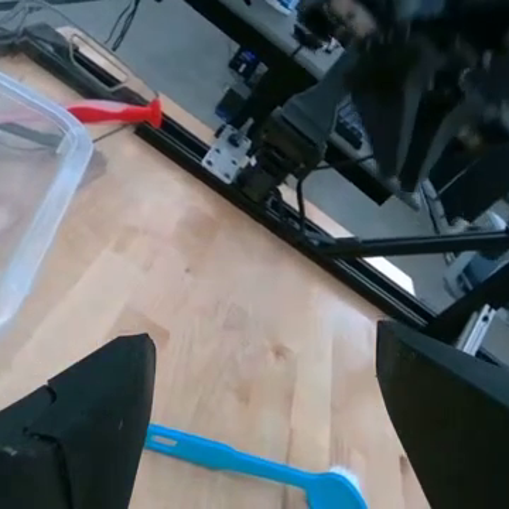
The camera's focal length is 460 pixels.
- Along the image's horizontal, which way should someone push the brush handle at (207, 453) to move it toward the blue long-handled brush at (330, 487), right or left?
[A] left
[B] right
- B
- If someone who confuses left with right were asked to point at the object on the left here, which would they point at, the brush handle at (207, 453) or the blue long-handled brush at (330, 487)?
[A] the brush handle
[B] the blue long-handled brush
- B
